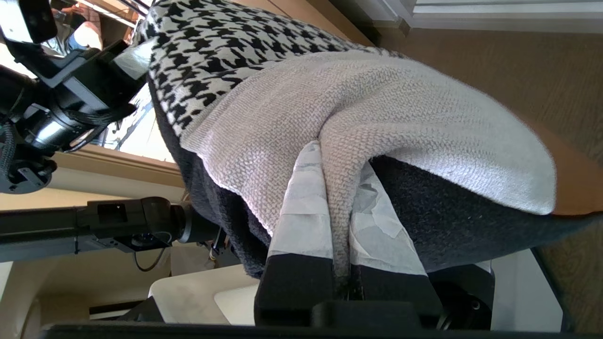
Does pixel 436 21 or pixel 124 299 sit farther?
pixel 124 299

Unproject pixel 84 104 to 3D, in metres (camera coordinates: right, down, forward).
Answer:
(-0.217, -0.066, 0.301)

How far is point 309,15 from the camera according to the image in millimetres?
911

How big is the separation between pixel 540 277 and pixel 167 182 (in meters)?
1.778

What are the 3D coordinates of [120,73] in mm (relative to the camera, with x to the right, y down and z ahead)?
(-180, -96, 300)

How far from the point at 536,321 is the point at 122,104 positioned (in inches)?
23.41

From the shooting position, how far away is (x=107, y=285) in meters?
1.525

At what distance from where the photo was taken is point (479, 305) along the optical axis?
19.24 inches

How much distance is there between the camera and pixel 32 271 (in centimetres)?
130.1

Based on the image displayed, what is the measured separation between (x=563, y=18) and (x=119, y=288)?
1995 millimetres

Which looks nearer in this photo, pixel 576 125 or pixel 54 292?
pixel 576 125

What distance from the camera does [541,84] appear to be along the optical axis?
69.0cm

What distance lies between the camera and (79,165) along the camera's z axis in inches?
57.10

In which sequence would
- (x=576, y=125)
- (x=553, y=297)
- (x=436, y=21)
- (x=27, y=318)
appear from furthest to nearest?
(x=27, y=318) > (x=436, y=21) > (x=576, y=125) > (x=553, y=297)

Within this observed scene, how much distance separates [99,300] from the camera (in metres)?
1.521

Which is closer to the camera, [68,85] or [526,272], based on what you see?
[68,85]

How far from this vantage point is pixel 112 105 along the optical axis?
0.305 metres

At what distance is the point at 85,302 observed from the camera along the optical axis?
1461mm

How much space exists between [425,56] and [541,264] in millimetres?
667

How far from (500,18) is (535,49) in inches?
4.41

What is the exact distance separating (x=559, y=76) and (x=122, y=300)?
1.988 meters

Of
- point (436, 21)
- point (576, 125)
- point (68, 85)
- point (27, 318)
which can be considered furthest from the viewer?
point (27, 318)

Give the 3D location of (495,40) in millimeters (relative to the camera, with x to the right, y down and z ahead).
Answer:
(490, -330, 769)
